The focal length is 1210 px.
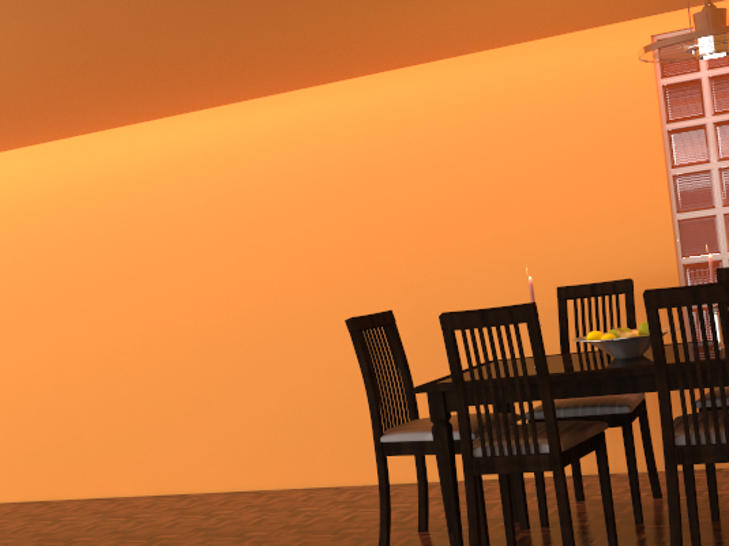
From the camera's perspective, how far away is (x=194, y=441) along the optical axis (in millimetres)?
5761

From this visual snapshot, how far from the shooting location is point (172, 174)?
573cm

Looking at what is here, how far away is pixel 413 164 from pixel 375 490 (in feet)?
4.67

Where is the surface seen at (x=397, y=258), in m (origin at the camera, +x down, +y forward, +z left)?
(-0.06, 5.26, -0.14)

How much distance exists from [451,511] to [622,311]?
151 cm

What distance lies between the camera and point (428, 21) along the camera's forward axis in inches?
154

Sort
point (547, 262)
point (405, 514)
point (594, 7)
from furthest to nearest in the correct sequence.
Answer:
point (547, 262) → point (405, 514) → point (594, 7)

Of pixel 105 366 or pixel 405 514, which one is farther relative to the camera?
pixel 105 366

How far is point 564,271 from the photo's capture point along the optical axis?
4.94m

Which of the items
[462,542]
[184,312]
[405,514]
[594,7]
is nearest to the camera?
[462,542]

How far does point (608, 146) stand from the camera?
4.84 m

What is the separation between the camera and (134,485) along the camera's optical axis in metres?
5.93

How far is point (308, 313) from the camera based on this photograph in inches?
215

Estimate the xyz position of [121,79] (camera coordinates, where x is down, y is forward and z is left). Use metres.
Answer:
(-0.67, 4.24, 0.84)

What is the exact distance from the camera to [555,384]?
3.54 metres

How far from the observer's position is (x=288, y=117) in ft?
17.9

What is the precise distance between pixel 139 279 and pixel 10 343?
2.91 feet

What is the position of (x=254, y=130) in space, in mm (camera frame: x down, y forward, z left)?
(-646, 5530, 500)

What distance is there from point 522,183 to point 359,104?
0.82m

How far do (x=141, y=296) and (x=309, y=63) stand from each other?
75.2 inches

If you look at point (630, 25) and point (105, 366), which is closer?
point (630, 25)

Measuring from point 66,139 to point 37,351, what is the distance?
108 centimetres
